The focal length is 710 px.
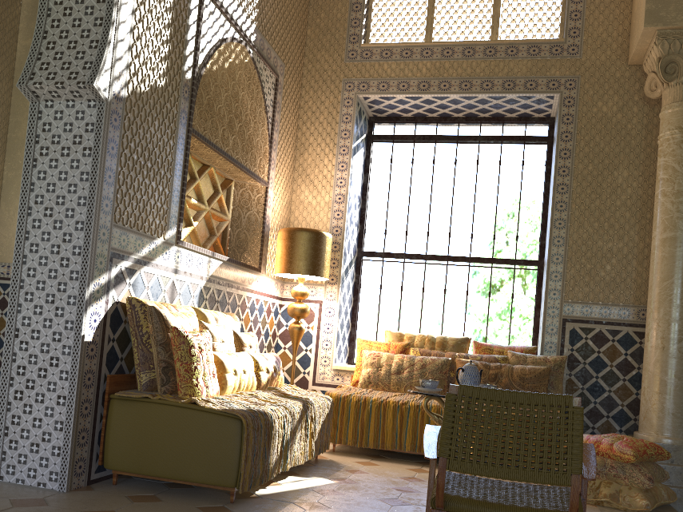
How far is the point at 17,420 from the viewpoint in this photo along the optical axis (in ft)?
17.9

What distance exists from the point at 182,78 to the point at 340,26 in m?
4.36

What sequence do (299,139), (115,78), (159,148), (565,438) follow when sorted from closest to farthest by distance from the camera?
(565,438), (115,78), (159,148), (299,139)

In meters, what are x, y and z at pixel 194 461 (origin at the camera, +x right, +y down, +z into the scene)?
(-1.17, 1.63, 5.48)

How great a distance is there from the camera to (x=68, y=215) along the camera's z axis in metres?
5.61

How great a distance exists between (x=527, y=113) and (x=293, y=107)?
3458 mm

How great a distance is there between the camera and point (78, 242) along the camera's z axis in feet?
18.2

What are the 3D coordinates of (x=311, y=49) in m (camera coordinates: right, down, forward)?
(-0.46, -3.05, 10.79)

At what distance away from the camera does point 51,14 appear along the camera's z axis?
587 cm

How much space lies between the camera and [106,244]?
228 inches

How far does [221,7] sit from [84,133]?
9.16ft

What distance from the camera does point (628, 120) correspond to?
962 cm

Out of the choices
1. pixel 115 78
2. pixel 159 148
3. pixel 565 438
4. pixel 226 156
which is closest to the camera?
pixel 565 438

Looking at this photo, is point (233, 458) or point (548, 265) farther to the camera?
point (548, 265)

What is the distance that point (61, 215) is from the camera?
18.5ft

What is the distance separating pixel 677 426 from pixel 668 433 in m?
0.13

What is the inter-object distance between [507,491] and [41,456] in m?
3.67

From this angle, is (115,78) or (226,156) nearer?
(115,78)

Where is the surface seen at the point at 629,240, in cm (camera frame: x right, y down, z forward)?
(374, -19, 941)

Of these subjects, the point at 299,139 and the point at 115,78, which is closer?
the point at 115,78

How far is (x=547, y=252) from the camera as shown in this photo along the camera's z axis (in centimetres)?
967

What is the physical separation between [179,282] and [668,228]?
5.67m

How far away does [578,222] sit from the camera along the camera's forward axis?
957cm
